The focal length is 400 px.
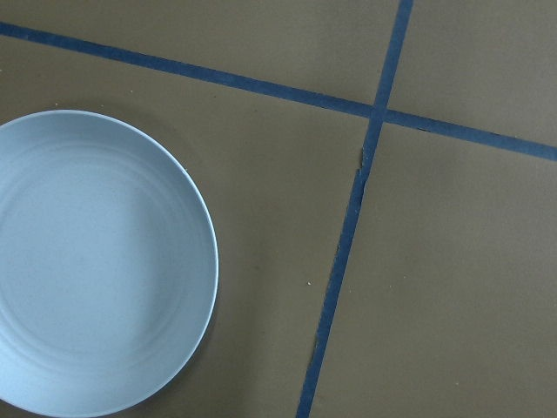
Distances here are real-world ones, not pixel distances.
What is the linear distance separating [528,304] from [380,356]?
0.393ft

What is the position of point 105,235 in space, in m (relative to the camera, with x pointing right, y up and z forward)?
(-0.137, -0.022, 0.318)

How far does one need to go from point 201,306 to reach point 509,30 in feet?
1.031

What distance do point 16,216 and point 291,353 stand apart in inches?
9.61

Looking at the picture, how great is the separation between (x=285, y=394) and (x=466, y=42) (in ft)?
1.011

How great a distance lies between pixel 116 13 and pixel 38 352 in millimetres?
276

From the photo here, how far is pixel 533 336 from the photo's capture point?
12.13 inches

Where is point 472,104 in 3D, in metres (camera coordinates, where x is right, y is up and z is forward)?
(0.147, 0.078, 0.307)

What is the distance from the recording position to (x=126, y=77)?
32.2 cm

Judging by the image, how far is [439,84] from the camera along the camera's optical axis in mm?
308

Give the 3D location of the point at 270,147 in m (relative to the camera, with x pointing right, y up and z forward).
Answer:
(-0.007, 0.047, 0.316)

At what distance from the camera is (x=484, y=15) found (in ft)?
1.002

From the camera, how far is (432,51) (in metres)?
0.308

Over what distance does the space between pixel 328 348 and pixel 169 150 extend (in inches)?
7.94

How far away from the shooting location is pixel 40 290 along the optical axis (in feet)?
1.051

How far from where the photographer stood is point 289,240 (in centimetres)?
31.7

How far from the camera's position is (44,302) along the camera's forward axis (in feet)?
1.051

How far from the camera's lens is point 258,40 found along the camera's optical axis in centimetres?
31.6
